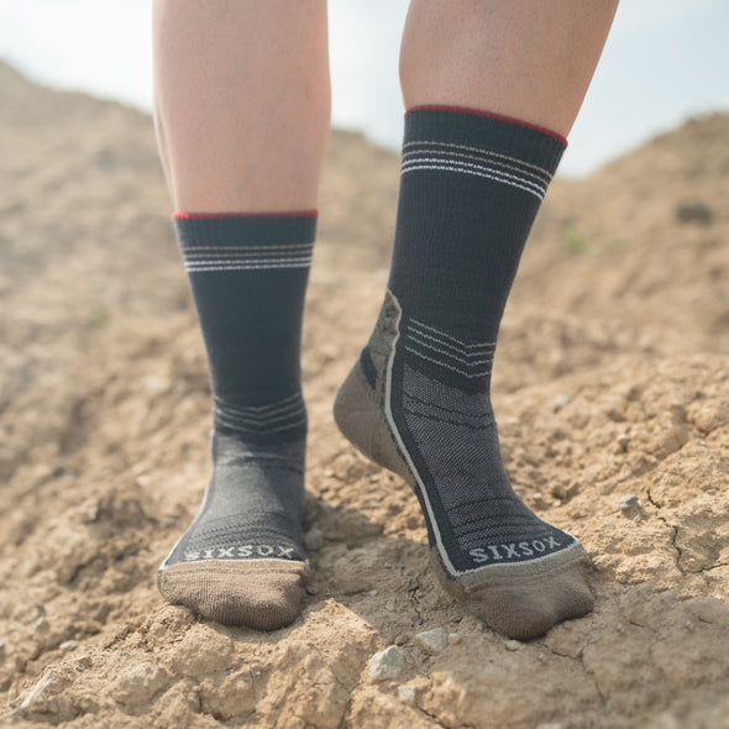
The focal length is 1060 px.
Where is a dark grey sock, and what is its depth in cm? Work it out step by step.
Location: (454, 365)
Endpoints: (439, 109), (483, 617)
Size in pixels = √((483 − 439)² + (617 − 109)²) = 510 px
Real size ≈ 33.0 cm
Depth = focal length × real size / size in pixels = 1060 × 33.0 / 510 = 68.6 cm
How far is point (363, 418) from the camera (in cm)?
75.3
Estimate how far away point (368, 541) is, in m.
0.809
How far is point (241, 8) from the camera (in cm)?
71.5
